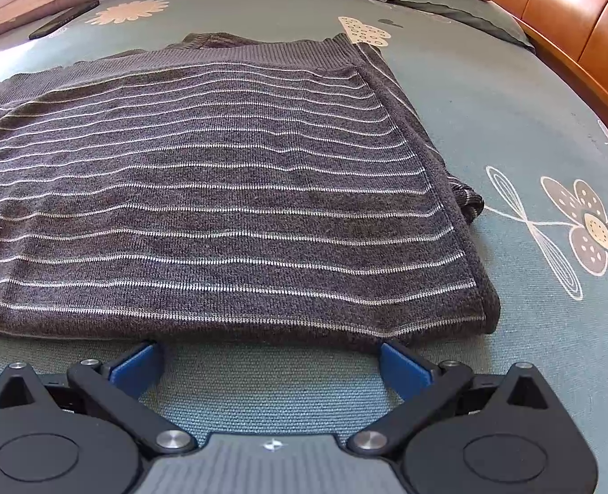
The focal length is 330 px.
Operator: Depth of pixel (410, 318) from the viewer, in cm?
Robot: 14.5 centimeters
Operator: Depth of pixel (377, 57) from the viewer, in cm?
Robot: 28.2 centimeters
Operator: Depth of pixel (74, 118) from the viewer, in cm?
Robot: 20.2 centimeters
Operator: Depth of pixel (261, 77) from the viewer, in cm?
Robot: 23.3 centimeters
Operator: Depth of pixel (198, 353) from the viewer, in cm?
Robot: 13.5 centimeters
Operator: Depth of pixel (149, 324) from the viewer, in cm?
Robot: 12.9 centimeters
